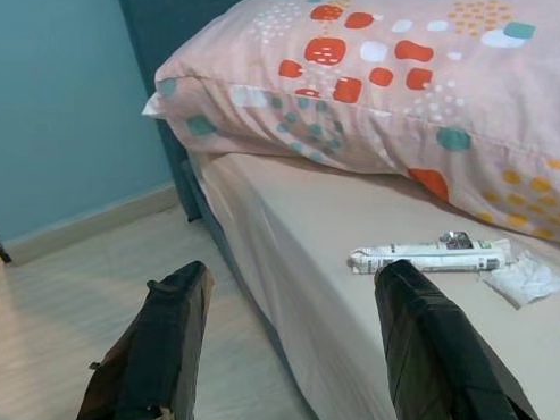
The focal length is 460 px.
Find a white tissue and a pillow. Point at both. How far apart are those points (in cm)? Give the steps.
White tissue: pixel (525, 280), depth ≈ 38.2 cm
Pillow: pixel (454, 76), depth ≈ 40.3 cm
Offset in the image plane ≈ 18.5 cm
Depth offset = 40.3 - 38.2 = 2.1 cm
Distance = sqrt(offset in the image plane^2 + depth offset^2) = sqrt(18.5^2 + 2.1^2) = 18.6 cm
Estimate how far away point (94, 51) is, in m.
0.864
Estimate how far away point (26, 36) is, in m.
0.813
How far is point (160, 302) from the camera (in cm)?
8.0
